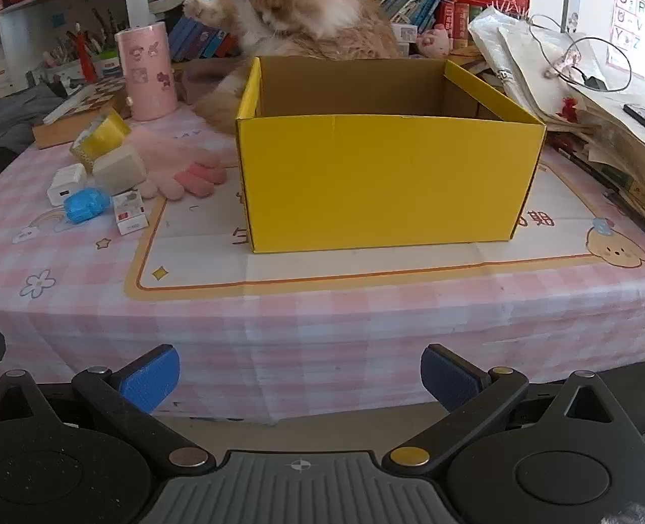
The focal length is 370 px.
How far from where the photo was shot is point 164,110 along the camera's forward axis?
21.57 inches

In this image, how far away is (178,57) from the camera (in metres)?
0.705

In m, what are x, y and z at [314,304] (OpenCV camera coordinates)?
(-0.005, 0.030, 0.269)

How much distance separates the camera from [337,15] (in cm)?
47.0

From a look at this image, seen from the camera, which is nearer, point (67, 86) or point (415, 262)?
point (415, 262)

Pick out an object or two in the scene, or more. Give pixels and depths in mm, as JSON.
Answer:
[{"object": "box", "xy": [387, 184], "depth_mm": 268}]

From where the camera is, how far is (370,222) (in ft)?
0.953

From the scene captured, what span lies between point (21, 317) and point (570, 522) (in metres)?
0.369

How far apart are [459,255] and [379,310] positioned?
0.095 meters

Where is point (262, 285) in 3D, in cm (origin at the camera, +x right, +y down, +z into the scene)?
(-4.5, 1.7, 28.1)

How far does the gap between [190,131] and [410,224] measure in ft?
1.205

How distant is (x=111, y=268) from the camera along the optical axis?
291 mm

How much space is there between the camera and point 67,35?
2.192ft

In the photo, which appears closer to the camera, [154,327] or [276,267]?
[154,327]

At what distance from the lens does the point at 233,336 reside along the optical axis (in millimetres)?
268

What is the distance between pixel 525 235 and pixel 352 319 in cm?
20.2

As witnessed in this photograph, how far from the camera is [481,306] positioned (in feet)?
0.893

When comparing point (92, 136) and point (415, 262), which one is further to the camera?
point (92, 136)
